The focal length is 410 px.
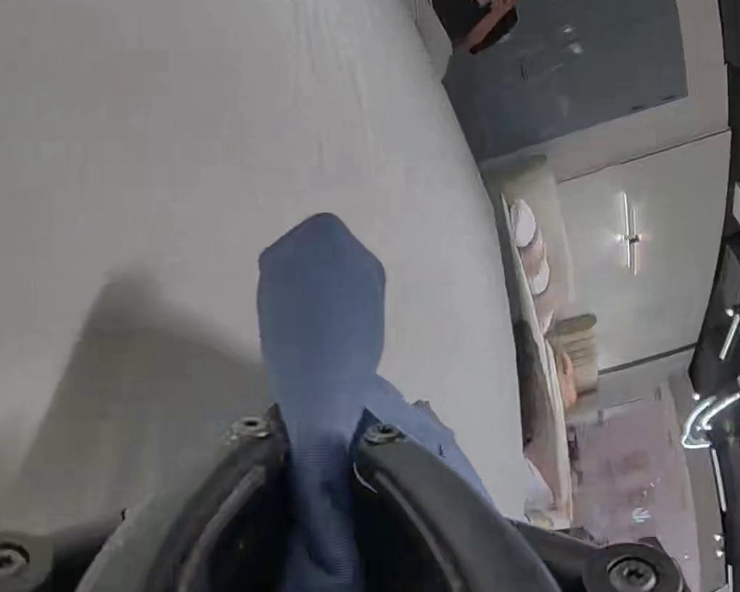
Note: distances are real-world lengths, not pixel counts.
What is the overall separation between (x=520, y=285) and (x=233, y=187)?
2.554 meters

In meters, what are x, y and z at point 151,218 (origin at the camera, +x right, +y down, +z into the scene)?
(-0.096, -0.032, 0.162)

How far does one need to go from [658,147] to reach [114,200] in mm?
3943

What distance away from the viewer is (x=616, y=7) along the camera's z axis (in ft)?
6.855

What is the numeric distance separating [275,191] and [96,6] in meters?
0.159

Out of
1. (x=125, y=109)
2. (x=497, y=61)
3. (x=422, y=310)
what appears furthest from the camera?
(x=497, y=61)

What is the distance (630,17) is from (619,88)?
58.1 cm

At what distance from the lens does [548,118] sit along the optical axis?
9.359 ft

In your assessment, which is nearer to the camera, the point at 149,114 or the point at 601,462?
the point at 149,114

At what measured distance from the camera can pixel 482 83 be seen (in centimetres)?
271.2

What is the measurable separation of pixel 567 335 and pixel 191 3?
5.134 m

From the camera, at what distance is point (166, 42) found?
0.591 feet

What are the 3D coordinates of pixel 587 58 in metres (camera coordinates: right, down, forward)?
(1.652, -1.664, 2.430)

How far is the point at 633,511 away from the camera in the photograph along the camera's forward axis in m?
5.819

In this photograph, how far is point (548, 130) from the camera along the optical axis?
9.615ft

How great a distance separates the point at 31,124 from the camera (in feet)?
0.378

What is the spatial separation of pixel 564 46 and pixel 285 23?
2.962m

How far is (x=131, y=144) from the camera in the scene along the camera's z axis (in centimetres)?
15.5

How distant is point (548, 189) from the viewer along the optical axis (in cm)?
314.3

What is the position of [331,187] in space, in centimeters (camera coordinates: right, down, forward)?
(-3.2, -9.4, 34.7)

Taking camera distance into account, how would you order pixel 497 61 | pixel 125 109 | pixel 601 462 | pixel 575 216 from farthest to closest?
pixel 601 462 > pixel 575 216 > pixel 497 61 > pixel 125 109

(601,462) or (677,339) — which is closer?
(677,339)

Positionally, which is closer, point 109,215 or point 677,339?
point 109,215
